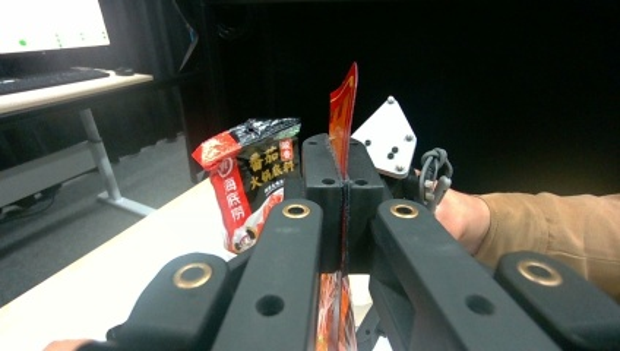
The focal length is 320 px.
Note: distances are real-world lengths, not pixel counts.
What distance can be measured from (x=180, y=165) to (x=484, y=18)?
206.0 centimetres

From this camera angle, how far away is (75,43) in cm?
149.3

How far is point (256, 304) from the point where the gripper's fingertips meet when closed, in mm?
63

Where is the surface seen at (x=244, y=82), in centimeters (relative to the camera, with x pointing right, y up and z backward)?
(-27.9, 40.1, -136.5)

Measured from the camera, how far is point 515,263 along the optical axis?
60 millimetres

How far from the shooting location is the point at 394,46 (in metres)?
0.872

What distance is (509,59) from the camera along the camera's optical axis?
2.315ft

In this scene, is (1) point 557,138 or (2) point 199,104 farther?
(2) point 199,104

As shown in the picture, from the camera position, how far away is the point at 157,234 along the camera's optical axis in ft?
1.768

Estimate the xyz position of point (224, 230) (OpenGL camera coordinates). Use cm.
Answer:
(-11.3, -7.2, -42.1)

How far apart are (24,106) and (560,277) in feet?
4.316

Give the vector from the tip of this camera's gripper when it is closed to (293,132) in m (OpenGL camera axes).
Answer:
(-0.028, 0.055, -0.332)

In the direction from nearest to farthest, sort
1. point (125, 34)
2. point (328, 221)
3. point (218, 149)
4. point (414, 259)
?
point (414, 259) → point (328, 221) → point (218, 149) → point (125, 34)

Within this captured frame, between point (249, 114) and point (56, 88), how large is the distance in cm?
72.8

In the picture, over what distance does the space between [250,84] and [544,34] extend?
3.341 ft

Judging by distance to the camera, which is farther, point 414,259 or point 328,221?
point 328,221

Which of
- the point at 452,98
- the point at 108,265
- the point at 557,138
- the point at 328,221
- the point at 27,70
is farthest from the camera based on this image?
the point at 27,70

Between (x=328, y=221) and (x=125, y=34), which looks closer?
(x=328, y=221)

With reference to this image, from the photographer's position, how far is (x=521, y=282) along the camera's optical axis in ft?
0.183

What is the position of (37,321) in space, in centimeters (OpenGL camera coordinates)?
(-33.9, -18.1, -39.3)

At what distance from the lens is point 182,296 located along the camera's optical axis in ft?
0.175

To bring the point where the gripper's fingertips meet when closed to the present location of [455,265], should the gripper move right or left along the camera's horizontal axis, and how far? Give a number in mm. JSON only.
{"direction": "right", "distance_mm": 23}

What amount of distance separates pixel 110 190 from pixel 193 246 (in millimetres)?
1571

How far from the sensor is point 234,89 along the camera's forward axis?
1420 mm

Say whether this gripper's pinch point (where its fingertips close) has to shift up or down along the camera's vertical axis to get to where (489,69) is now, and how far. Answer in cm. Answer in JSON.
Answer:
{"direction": "up", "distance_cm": 24.4}

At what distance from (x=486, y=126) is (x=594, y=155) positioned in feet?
0.721

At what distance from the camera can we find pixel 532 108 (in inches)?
27.96
